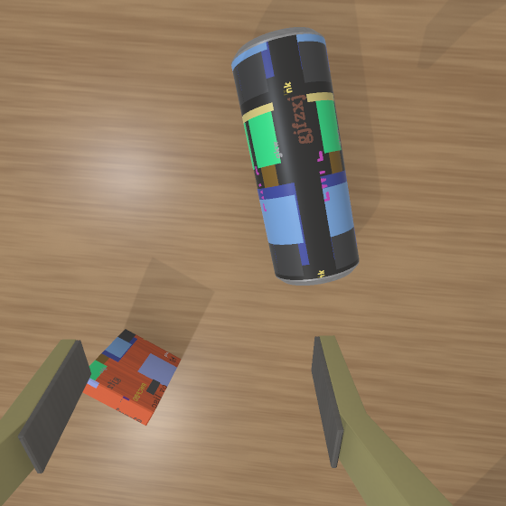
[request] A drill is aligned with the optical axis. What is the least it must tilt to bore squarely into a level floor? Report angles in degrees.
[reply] 14
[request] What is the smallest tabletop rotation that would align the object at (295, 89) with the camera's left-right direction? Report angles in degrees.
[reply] 78
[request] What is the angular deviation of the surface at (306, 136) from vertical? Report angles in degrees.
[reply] 77
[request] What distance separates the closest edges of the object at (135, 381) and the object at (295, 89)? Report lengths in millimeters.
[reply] 106
